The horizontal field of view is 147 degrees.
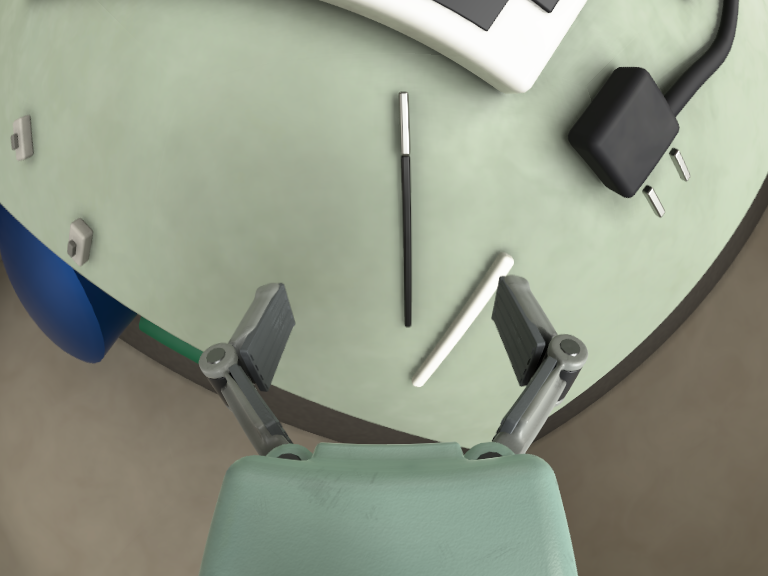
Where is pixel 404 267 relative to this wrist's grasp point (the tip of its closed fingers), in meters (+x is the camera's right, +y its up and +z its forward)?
(0.011, 0.020, 0.081)

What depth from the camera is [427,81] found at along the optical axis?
14.8 centimetres

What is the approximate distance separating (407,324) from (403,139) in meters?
0.146

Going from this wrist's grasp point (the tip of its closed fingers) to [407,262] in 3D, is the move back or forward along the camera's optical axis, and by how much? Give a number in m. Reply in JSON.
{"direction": "forward", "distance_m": 0.078}

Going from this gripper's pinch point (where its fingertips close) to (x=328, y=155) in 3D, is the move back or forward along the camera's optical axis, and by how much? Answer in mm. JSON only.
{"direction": "forward", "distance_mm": 40}

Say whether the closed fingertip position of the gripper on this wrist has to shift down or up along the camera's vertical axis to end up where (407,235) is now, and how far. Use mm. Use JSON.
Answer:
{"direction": "up", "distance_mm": 41}

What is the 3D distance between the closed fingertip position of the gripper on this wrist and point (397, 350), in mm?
148

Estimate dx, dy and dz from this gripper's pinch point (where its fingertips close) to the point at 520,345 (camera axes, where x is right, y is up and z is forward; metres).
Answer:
(0.048, -0.016, -0.033)

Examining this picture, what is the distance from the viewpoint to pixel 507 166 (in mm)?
176

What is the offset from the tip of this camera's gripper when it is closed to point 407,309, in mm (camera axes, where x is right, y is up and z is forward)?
(15, -12, 102)

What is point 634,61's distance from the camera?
116 millimetres

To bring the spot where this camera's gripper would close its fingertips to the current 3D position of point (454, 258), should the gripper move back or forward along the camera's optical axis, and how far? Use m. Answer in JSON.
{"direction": "forward", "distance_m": 0.082}

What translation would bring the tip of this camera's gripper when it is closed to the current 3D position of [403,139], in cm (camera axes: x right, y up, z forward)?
(0.8, 9.3, 2.5)

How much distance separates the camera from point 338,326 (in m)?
0.258

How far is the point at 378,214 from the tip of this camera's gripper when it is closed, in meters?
0.085

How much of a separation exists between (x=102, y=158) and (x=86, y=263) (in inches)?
5.61

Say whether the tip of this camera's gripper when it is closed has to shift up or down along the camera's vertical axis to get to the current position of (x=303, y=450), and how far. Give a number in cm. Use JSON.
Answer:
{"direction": "down", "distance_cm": 3.5}

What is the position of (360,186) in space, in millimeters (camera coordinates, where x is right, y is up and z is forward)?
(-15, 67, 189)

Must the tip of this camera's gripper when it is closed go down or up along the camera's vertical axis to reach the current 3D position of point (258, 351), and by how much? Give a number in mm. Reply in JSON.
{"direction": "down", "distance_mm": 18}
